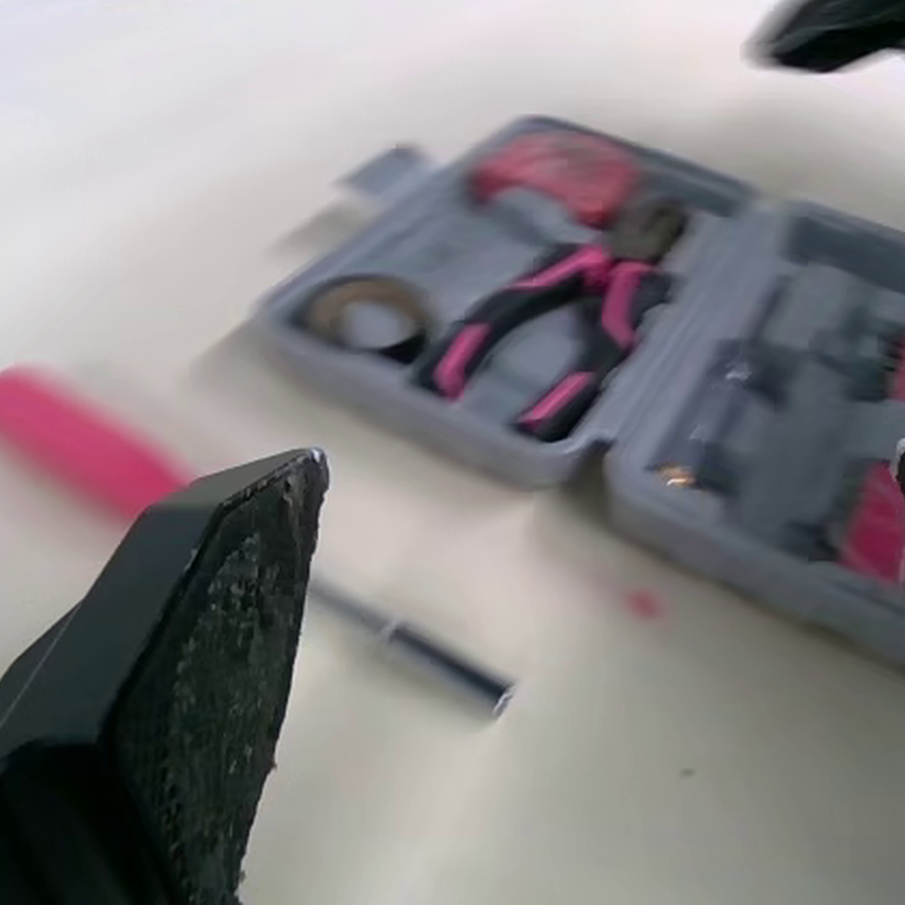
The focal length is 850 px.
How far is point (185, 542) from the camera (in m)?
0.069
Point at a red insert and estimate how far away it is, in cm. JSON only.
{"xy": [572, 168], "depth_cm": 35.0}
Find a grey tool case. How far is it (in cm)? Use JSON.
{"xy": [817, 336], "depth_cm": 29.7}
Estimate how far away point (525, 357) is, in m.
0.263
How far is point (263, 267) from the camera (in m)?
0.302
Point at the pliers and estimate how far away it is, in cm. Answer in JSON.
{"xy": [611, 276], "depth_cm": 29.8}
